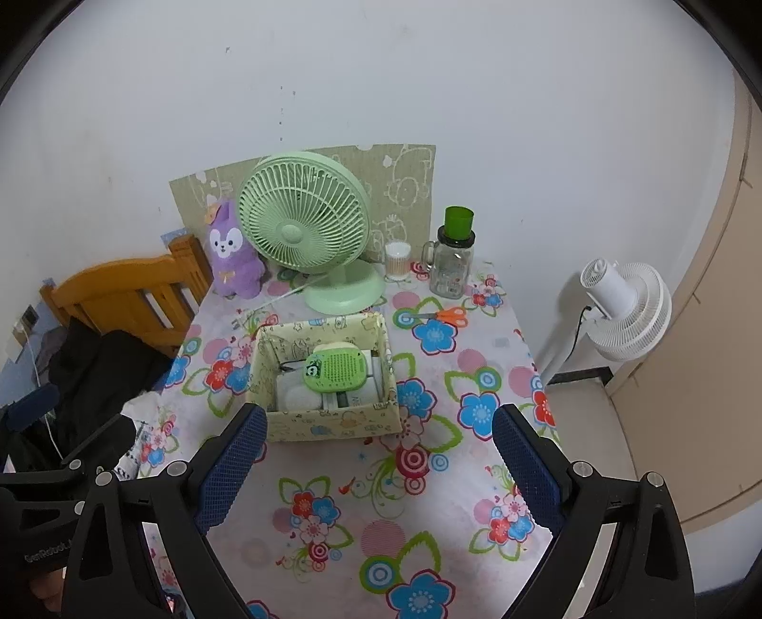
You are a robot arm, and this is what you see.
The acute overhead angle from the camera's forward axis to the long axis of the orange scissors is 88°.
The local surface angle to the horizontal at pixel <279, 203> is 88°.
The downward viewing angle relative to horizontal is 45°.
